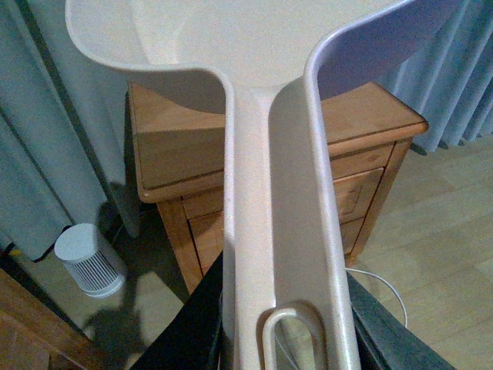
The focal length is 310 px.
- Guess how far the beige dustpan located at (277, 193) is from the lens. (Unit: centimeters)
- About 9.8 cm
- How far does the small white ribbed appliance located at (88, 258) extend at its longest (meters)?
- About 0.213 m
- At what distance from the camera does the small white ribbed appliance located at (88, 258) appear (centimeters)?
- About 73.7 cm
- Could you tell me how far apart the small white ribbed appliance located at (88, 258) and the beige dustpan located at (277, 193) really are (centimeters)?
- About 76.7 cm
